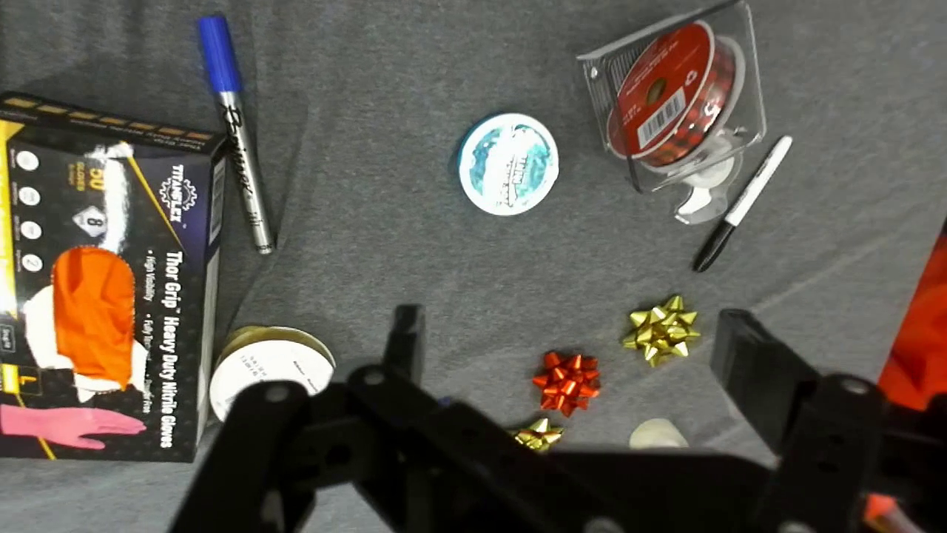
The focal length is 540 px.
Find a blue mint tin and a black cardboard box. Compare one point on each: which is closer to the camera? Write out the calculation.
Blue mint tin: at (507, 160), depth ≈ 41.6 cm
Black cardboard box: at (109, 178), depth ≈ 32.8 cm
Comparison: 32.8 < 41.6
Answer: black cardboard box
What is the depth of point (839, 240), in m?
0.535
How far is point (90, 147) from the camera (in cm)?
32.0
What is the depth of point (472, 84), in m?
0.408
